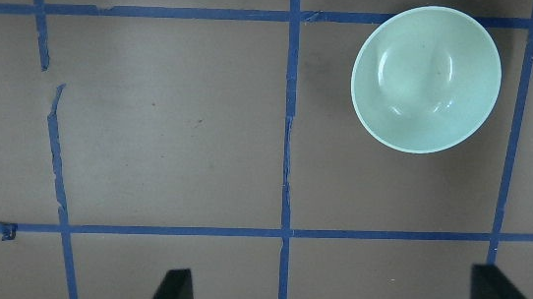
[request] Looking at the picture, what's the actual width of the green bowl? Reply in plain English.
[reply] The green bowl measures 0.133 metres across.
